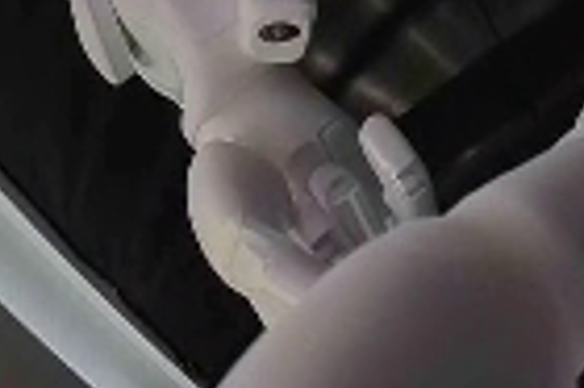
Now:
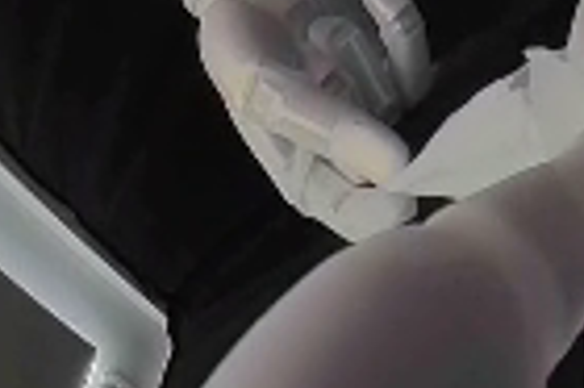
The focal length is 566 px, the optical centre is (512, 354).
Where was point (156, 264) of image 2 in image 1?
[197, 344]
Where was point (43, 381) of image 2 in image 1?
out of view
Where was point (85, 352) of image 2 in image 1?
out of view
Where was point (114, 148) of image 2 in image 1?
[156, 229]
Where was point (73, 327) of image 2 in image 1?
out of view
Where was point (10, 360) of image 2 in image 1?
out of view
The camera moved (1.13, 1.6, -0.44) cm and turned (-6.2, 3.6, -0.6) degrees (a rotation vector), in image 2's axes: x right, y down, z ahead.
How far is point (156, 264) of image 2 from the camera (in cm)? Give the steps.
In image 1: (197, 344)
Lens distortion: too large to triangulate
Depth by eye ≈ 143.0 cm
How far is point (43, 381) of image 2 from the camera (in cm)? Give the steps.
In image 1: out of view, so can't triangulate
Depth by eye ≈ 115.3 cm
